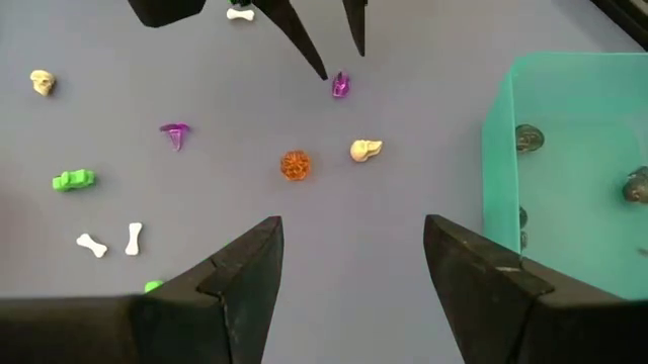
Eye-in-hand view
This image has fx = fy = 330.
**How far off is the skull located at (365, 151) from whoever took this picture in cm? Use a full sentence.**
The camera sees the skull located at (365, 151) at a depth of 24.7 centimetres.

**I'm curious how wide the pumpkin located at (295, 164) is. I need it in cm. Use a full sentence.**
Side to side, the width of the pumpkin located at (295, 164) is about 2.4 centimetres.

**What's the camera depth reading for the green tray located at (567, 152) in cm? Use a full sentence.**
The z-distance from the camera to the green tray located at (567, 152) is 24.1 centimetres.

**Please determine how far apart the green tray located at (567, 152) and the pumpkin located at (295, 164) are. I need it in cm. Use a full sentence.**
The direct distance between the green tray located at (567, 152) and the pumpkin located at (295, 164) works out to 20.2 centimetres.

**please estimate depth for the pumpkin located at (295, 164)
I need it in cm. Use a full sentence.**
The z-distance from the camera to the pumpkin located at (295, 164) is 25.4 centimetres.

